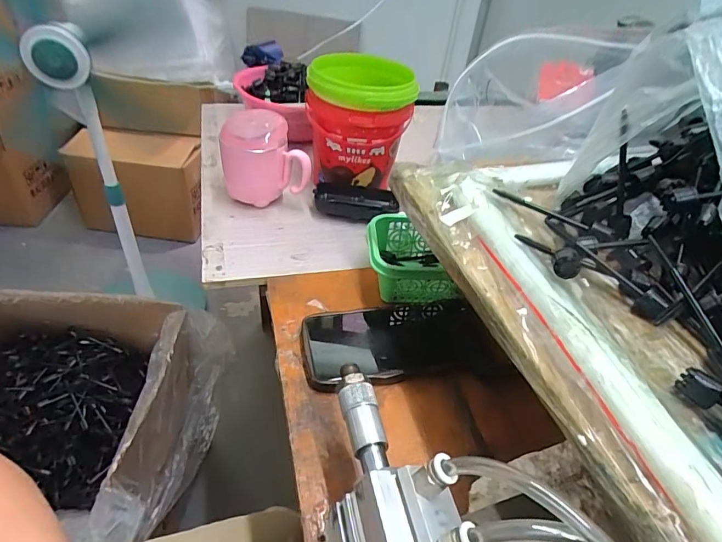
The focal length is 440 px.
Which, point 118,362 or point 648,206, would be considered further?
point 118,362

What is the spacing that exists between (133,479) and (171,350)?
0.185 meters

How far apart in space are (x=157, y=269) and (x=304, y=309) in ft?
4.124

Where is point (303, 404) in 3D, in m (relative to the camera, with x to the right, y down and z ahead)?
(-0.046, 0.107, 0.350)

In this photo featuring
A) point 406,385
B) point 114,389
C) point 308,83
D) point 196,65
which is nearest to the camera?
point 406,385

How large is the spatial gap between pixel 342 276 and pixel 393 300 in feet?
0.217

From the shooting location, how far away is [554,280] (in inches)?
10.29

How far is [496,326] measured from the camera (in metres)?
0.260

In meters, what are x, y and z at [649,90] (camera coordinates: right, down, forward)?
(0.194, -0.122, 0.295)

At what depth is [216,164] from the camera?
619 millimetres

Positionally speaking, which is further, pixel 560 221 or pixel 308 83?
pixel 308 83

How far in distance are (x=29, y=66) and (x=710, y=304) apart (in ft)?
3.413

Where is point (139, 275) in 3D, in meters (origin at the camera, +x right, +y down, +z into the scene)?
(-0.630, 0.012, 1.248)

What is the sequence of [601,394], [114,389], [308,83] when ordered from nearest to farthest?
[601,394] → [308,83] → [114,389]

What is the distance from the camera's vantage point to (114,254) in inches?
60.96

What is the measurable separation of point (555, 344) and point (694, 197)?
0.474 ft

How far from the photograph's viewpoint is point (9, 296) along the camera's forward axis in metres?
0.751

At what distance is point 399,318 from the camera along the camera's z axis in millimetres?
452

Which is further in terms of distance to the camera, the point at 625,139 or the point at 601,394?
the point at 625,139

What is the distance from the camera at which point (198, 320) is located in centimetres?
76.5

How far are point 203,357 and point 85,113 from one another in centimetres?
56.4

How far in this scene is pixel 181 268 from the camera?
1517mm

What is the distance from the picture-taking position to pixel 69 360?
0.771 meters
